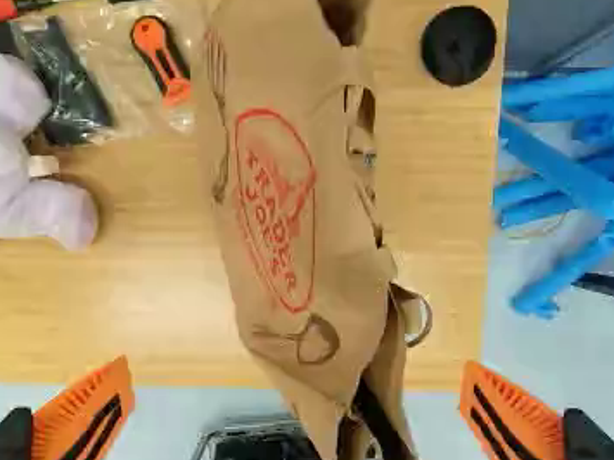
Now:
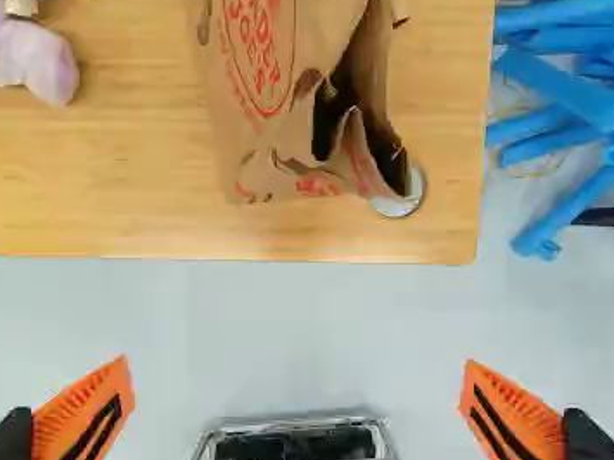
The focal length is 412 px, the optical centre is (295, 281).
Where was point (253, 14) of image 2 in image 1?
[269, 211]
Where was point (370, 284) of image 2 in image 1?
hidden
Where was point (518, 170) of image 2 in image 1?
[518, 231]
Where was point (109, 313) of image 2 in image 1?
hidden
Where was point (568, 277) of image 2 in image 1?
[567, 337]
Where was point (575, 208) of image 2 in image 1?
[573, 272]
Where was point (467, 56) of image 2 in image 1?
[470, 199]
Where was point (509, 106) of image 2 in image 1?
[510, 171]
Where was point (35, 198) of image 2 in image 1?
[55, 330]
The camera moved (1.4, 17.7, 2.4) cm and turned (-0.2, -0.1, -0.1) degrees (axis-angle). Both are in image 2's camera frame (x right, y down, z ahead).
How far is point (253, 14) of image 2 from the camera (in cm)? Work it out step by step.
In image 1: (269, 211)
Lens distortion: small
Without the rotation = (269, 211) rotated by (0.2, 0.1, 0.1) degrees = (270, 209)
Parallax in y = 209 - 14 = 195 px
Pixels from centre = 209 - 281 = -72 px
Depth = (focal length * move down - pixels from centre * move ahead) / parallax = (412 * 17.7 - (-72) * 2.4) / 195 = (7292.4 - (-172.8)) / 195 = 7465.2 / 195 = 38.3 cm
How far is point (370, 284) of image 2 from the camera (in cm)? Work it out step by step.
In image 1: hidden, so can't triangulate
Depth by eye: about 129.0 cm
